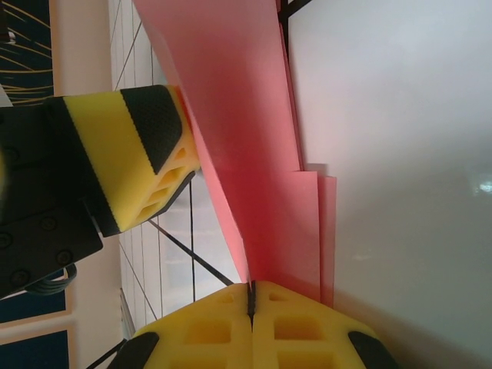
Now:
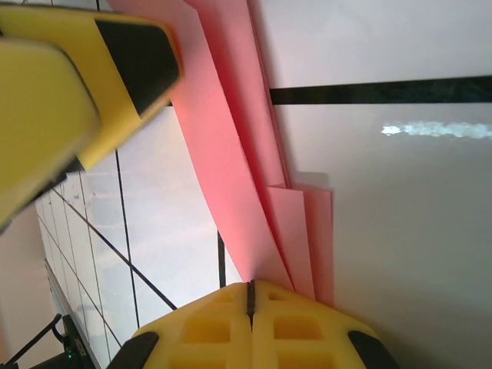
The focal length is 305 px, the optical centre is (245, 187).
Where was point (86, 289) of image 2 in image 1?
[151, 304]
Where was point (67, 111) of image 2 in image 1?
out of view
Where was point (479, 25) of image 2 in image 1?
out of view
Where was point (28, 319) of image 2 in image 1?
[99, 347]
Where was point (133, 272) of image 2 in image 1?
[195, 263]
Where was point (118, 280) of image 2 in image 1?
[180, 278]
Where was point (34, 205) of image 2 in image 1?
[118, 235]
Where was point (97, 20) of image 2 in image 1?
moved
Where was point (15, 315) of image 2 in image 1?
[89, 341]
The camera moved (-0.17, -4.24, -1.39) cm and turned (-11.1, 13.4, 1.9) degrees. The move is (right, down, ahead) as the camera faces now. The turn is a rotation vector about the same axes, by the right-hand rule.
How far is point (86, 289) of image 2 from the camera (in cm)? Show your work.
Match in image 1: (151, 304)
Lens distortion: small
Corrected for the turn = (151, 304) rotated by (11.1, -13.4, -1.9) degrees = (77, 253)
Shift in y = 253 - 289 = -36 px
Pixels from centre = 253 - 187 = 66 px
Depth = (focal length * move down - pixels from centre * move ahead) / shift = (305 * (-4.24) - 66 * (-1.39)) / (-36) = (-1293.2 - (-91.74)) / (-36) = -1201.46 / (-36) = 33.4 cm
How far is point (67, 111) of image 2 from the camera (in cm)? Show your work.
Match in image 1: out of view, so can't triangulate
Estimated depth ~ 5.0 cm
